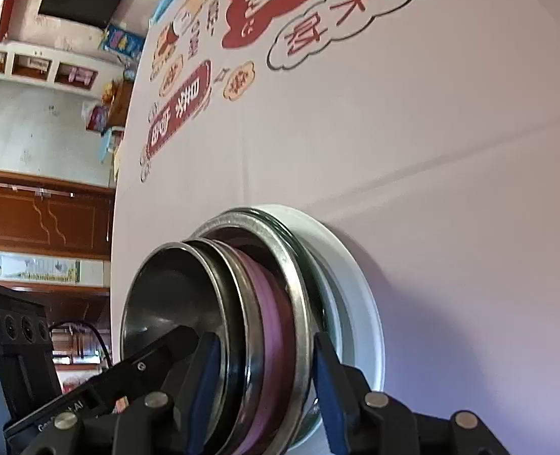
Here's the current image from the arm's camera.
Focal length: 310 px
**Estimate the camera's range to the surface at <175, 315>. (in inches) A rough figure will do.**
7 inches, roughly.

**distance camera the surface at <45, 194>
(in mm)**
About 2851 millimeters from the camera.

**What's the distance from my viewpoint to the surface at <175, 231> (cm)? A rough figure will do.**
37 centimeters.

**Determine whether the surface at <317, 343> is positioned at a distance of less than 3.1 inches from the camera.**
No

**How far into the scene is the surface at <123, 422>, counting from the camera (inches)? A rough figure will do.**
Close to 2 inches.

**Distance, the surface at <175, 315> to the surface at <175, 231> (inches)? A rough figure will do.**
~9 inches

